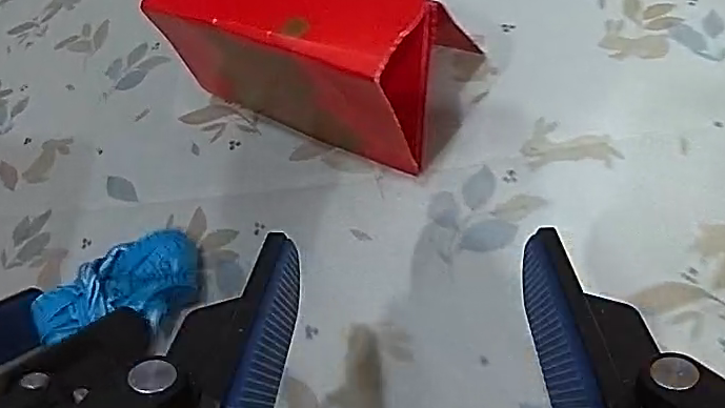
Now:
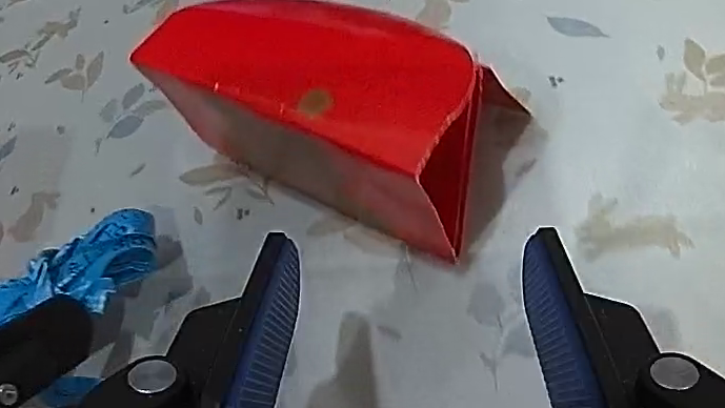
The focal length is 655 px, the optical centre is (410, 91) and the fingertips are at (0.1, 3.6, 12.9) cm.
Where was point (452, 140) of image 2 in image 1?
[410, 58]
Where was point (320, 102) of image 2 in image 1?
[299, 27]
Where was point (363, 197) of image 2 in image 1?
[338, 123]
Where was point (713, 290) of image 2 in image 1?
[642, 196]
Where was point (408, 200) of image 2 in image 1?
[372, 107]
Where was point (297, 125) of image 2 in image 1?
[279, 47]
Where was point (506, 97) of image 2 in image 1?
[463, 39]
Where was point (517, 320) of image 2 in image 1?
[470, 224]
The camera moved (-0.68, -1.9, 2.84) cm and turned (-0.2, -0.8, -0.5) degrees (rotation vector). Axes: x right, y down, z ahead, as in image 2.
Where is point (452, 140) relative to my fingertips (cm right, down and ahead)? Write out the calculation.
Same point in image 1: (410, 58)
Lens distortion: small
With the camera's turn undone = (410, 58) rotated by (0.2, 0.8, 0.5) degrees = (419, 56)
Shift in y = 56 - 140 = -84 px
Pixels from centre = 56 - 91 = -35 px
Depth = (focal length * move down - pixels from centre * move ahead) / shift = (655 * (-1.9) - (-35) * 2.84) / (-84) = (-1244.5 - (-99.4)) / (-84) = -1145.1 / (-84) = 13.6 cm
Right of the camera = (x - centre x) * depth / focal length = (452 - 410) * 13.6 / 655 = 0.9 cm
Down from the camera = (y - centre y) * depth / focal length = (140 - 91) * 13.6 / 655 = 1.0 cm
Offset = (right, down, depth) - fingertips = (0.9, 1.0, 13.6) - (0.1, 3.6, 12.9) = (0.8, -2.6, 0.7) cm
Between the fingers? no
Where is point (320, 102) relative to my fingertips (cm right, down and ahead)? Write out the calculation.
Same point in image 1: (299, 27)
Lens distortion: small
With the camera's turn undone = (299, 27) rotated by (0.2, 0.8, 0.5) degrees = (309, 24)
Shift in y = 24 - 102 = -78 px
Pixels from centre = 24 - 91 = -67 px
Depth = (focal length * move down - pixels from centre * move ahead) / shift = (655 * (-1.9) - (-67) * 2.84) / (-78) = (-1244.5 - (-190.28)) / (-78) = -1054.22 / (-78) = 13.5 cm
Right of the camera = (x - centre x) * depth / focal length = (320 - 410) * 13.5 / 655 = -1.9 cm
Down from the camera = (y - centre y) * depth / focal length = (102 - 91) * 13.5 / 655 = 0.2 cm
Offset = (right, down, depth) - fingertips = (-1.9, 0.2, 13.5) - (0.1, 3.6, 12.9) = (-2.0, -3.4, 0.6) cm
Between the fingers? no
